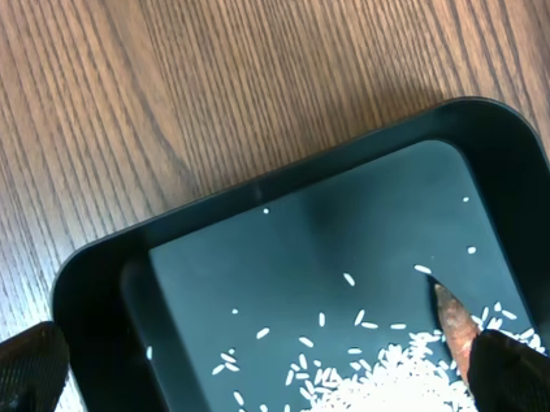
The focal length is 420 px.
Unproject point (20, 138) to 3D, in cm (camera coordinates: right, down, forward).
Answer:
(-12.2, -3.2, 19.9)

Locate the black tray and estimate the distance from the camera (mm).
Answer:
(282, 241), 190 mm

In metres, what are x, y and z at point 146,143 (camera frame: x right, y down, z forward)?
(-0.060, -0.029, 0.195)

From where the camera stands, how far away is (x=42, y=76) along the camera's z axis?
19.8 centimetres

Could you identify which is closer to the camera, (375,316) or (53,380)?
(53,380)

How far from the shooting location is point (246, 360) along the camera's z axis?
192mm

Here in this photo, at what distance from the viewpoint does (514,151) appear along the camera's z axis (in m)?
0.155

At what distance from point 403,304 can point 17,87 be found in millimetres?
206

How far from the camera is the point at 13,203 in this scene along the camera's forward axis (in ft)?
0.656

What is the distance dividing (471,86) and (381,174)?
0.056 m

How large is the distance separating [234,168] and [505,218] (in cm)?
11.9

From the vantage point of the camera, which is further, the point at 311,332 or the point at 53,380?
the point at 311,332

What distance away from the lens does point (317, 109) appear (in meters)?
0.190

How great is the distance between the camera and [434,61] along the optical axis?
0.610 feet

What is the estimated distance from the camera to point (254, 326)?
19.2 centimetres

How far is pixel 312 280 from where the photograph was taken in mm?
189

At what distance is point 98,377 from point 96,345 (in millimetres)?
13
